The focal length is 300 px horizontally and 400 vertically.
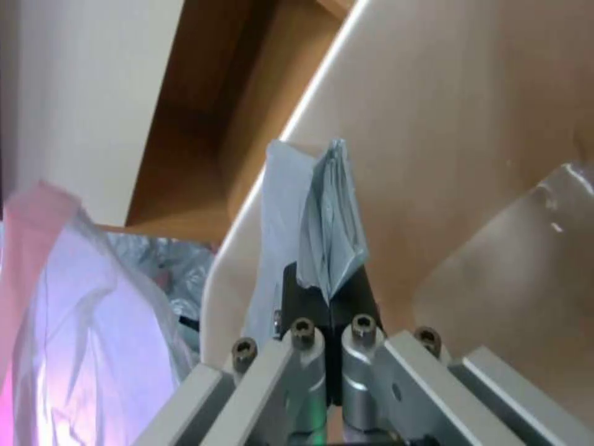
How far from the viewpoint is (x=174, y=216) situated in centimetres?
56.9

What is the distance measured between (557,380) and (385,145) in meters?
0.256

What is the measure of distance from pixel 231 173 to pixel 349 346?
61.8 cm

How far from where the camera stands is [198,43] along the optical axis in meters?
0.687

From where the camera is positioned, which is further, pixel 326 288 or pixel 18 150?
pixel 18 150

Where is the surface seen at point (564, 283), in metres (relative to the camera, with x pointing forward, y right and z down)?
(0.295, 0.264, 0.044)

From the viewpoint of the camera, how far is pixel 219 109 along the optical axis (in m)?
0.751

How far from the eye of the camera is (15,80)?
12.44 inches

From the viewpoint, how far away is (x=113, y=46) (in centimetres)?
33.5

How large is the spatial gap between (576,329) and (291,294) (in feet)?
1.066

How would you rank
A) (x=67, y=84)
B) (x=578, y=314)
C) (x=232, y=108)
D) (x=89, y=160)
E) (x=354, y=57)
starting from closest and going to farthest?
(x=354, y=57)
(x=578, y=314)
(x=67, y=84)
(x=89, y=160)
(x=232, y=108)

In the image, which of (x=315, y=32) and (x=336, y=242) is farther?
(x=315, y=32)

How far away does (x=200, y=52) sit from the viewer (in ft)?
2.304

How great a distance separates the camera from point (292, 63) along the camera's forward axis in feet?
1.759

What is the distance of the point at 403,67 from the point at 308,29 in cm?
36.8

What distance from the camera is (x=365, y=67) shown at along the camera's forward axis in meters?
0.185

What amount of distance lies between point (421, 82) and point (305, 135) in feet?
0.263

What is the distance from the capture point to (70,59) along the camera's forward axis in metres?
0.325

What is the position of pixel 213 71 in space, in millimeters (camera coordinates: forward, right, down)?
(737, -206, -282)

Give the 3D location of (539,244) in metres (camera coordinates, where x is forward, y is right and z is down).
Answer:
(0.311, 0.252, 0.016)

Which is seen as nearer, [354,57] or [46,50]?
[354,57]

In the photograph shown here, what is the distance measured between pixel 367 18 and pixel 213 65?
2.116 ft

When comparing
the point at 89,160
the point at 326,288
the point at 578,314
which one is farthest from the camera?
the point at 89,160
